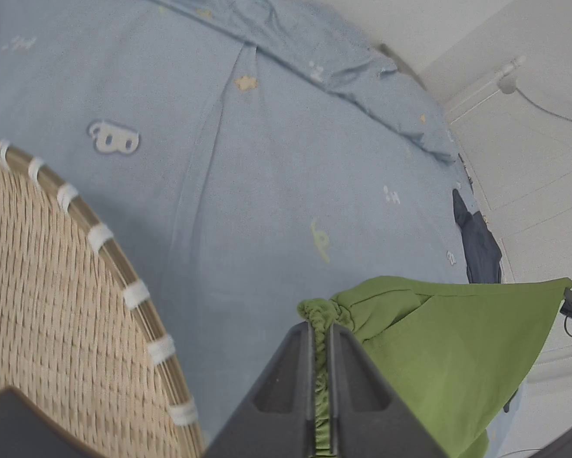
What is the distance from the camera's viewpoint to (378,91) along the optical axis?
1.447 ft

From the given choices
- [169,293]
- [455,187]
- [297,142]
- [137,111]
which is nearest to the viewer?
[169,293]

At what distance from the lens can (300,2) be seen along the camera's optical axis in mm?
392

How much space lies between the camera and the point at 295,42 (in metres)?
0.340

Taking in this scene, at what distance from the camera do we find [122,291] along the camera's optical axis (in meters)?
0.089

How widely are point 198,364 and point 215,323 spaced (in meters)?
0.033

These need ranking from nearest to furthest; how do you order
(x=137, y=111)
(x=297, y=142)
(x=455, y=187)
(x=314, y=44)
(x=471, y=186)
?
(x=137, y=111), (x=297, y=142), (x=314, y=44), (x=455, y=187), (x=471, y=186)

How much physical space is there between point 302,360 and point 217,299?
121 mm

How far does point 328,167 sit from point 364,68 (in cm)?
33.1

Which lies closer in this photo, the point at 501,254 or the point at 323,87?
the point at 323,87

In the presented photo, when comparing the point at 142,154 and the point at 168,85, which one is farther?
the point at 168,85

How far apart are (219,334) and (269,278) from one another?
65 millimetres

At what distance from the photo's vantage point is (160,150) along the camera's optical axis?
0.626ft

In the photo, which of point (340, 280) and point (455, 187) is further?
point (455, 187)

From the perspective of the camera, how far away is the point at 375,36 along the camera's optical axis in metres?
1.032

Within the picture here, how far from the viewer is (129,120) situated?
182 mm

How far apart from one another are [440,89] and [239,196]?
5.190ft

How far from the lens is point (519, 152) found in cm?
61.6

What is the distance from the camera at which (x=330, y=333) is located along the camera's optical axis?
8.7 centimetres

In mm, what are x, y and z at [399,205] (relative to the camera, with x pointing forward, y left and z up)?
(372, -203, 41)

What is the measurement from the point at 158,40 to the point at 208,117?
0.507ft

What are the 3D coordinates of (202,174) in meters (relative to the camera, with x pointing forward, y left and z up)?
(0.205, 0.080, 0.050)

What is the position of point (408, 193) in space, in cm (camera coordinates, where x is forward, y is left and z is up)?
(41.3, -24.9, 7.1)
